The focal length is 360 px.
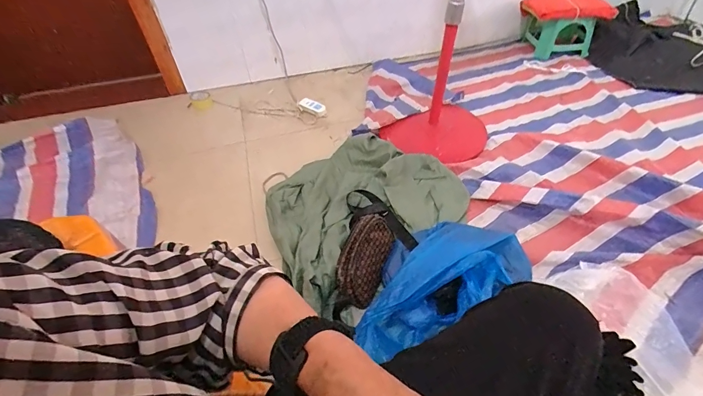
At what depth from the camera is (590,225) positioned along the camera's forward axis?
1.056 m

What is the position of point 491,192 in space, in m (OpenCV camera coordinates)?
(0.448, -0.019, 1.153)

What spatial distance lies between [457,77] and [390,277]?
1.265 meters

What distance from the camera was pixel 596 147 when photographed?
52.88 inches

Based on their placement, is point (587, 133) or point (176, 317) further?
point (587, 133)

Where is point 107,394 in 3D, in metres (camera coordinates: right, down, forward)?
(-0.126, 0.101, 0.185)

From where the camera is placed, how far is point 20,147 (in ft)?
5.474

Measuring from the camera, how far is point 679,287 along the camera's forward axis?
0.924 meters

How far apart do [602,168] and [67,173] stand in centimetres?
213.5

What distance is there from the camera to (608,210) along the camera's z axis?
103.5 centimetres

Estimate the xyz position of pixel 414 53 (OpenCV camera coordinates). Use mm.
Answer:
(357, -825, 2047)

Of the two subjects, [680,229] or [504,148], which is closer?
[680,229]

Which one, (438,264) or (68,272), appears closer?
(68,272)

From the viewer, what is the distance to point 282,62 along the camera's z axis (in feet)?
7.307

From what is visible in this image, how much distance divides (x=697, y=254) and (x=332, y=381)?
1.200 m

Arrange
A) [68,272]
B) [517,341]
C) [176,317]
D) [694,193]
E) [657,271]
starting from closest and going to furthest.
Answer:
[68,272] → [176,317] → [517,341] → [657,271] → [694,193]

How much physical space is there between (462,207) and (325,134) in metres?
0.685

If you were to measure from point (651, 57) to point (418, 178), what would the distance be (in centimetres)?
150.5

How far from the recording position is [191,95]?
206.7 centimetres

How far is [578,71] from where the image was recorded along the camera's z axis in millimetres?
1742

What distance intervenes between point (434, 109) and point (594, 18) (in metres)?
1.138

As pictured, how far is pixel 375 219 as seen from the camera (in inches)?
36.69

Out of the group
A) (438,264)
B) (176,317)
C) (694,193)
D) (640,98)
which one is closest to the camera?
(176,317)
